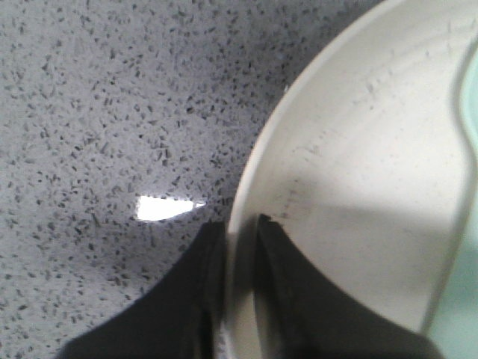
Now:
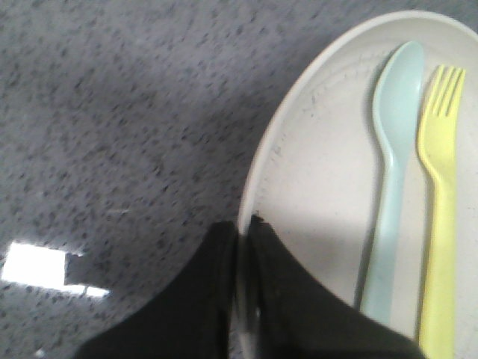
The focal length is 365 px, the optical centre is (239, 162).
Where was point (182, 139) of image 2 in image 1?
[188, 111]
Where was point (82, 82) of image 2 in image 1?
[53, 56]
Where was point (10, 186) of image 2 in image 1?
[0, 198]
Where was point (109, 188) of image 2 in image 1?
[107, 189]
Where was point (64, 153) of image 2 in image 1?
[49, 151]
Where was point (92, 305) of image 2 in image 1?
hidden
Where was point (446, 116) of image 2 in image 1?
out of view
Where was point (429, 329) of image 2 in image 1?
out of view
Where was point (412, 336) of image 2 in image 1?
out of view
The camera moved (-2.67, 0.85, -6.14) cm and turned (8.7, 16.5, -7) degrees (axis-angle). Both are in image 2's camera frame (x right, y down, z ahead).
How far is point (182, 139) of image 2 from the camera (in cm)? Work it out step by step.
In image 1: (188, 111)
Lens distortion: small
Without the rotation = (188, 111) rotated by (-8.7, -16.5, 7) degrees = (78, 152)
Disparity in x = 78 - 182 = -104 px
Pixels from centre = 78 - 239 = -161 px
Depth = (focal length · move right - pixels from centre · move ahead) / disparity = (365 · (-2.67) - (-161) · (-6.14)) / (-104) = (-974.55 - 988.54) / (-104) = -1963.09 / (-104) = 18.9 cm
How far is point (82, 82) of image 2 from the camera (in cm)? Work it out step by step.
In image 1: (53, 56)
Lens distortion: small
Without the rotation = (53, 56) rotated by (-8.7, -16.5, 7) degrees = (-80, 66)
Disparity in x = -80 - 82 = -162 px
Pixels from centre = -80 - 239 = -319 px
Depth = (focal length · move right - pixels from centre · move ahead) / disparity = (365 · (-2.67) - (-319) · (-6.14)) / (-162) = (-974.55 - 1958.66) / (-162) = -2933.21 / (-162) = 18.1 cm
